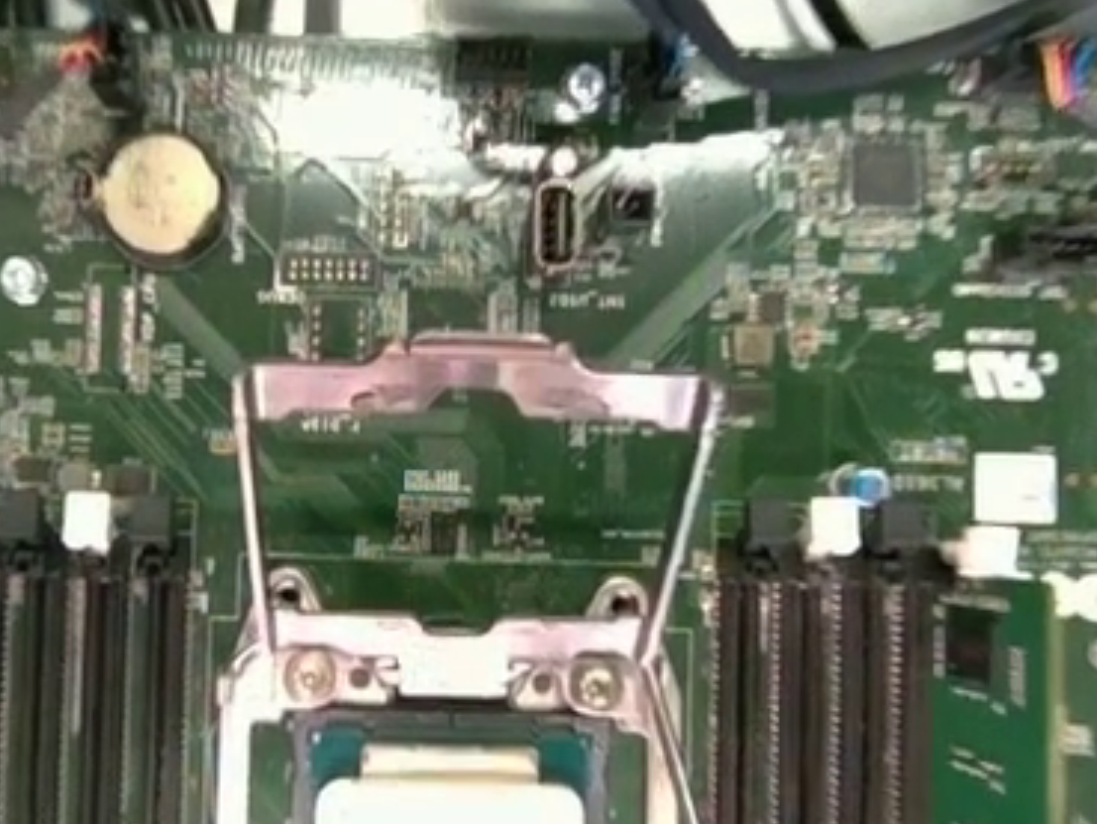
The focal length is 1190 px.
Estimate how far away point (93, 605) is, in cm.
19.2
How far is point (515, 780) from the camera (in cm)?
18.7
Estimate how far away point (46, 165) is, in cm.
20.1
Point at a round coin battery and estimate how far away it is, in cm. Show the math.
Position in the image: (164, 194)
Opposite edges: (113, 147), (212, 246)
Size in the image = sqrt((212 - 113)**2 + (246 - 147)**2) = 140 px
True size ~ 2.3 cm
Depth = focal length * true size / size in the image = 1190 * 2.3 / 140 = 19.6 cm
